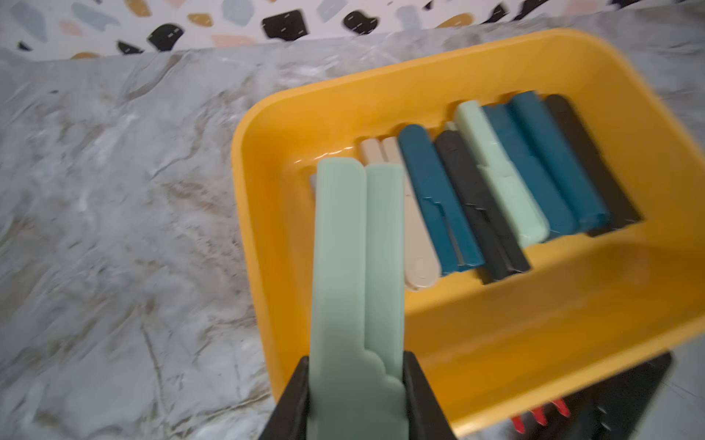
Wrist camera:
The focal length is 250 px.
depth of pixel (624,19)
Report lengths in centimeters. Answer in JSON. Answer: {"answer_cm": 34.5}
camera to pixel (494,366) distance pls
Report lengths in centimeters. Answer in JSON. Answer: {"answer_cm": 17.9}
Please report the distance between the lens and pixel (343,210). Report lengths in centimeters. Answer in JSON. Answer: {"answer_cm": 8.1}
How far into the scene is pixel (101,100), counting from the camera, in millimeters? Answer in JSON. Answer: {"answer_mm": 283}
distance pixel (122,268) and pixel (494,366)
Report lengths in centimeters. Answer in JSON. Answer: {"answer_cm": 32.5}
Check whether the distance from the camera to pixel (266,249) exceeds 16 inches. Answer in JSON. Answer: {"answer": false}
